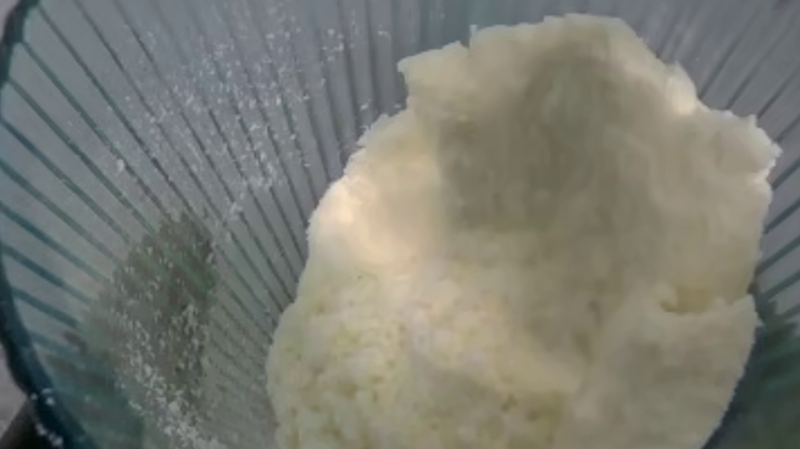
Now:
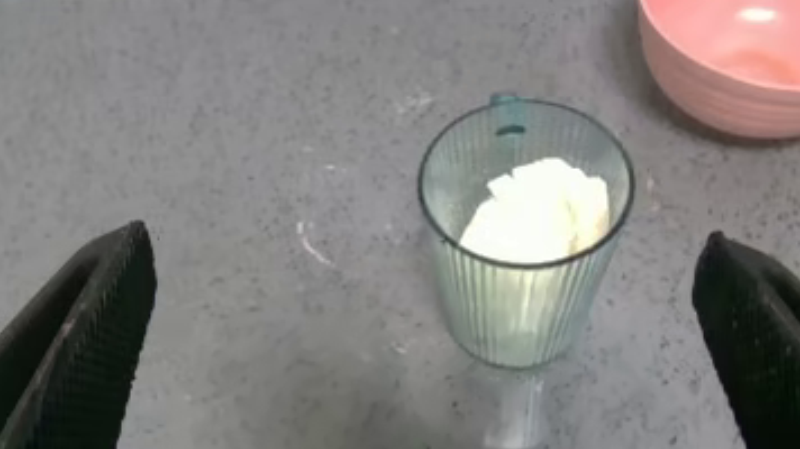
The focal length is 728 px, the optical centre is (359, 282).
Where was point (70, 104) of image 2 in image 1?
out of view
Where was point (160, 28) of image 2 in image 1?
out of view
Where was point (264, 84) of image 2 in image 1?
out of view
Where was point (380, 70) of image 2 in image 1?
out of view
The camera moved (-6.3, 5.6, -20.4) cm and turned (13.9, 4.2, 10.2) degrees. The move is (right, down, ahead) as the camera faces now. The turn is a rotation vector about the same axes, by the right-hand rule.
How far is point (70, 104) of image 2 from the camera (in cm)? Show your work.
Same point in image 1: out of view, so can't triangulate
Depth by eye ≈ 51.6 cm
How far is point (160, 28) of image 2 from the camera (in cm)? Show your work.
Same point in image 1: out of view, so can't triangulate
Depth by eye ≈ 54.8 cm
